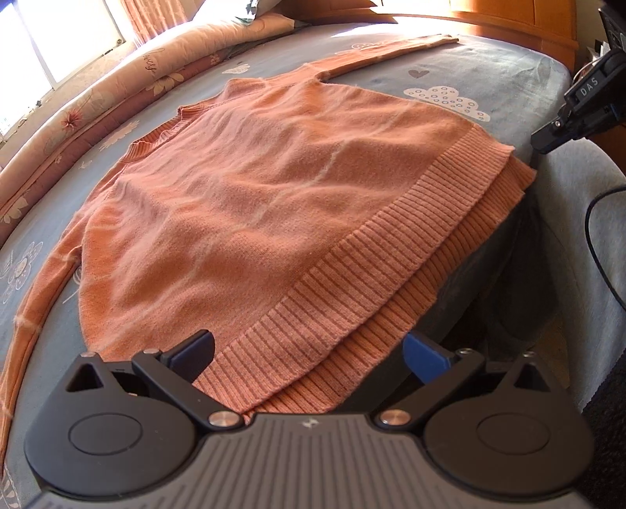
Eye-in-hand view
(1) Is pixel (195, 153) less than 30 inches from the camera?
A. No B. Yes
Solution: B
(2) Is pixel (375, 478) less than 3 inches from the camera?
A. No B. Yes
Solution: B
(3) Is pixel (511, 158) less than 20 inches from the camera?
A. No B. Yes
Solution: B
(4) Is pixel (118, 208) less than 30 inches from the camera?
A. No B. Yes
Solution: B
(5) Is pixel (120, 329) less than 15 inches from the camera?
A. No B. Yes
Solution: B
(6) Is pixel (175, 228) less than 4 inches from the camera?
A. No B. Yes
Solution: A
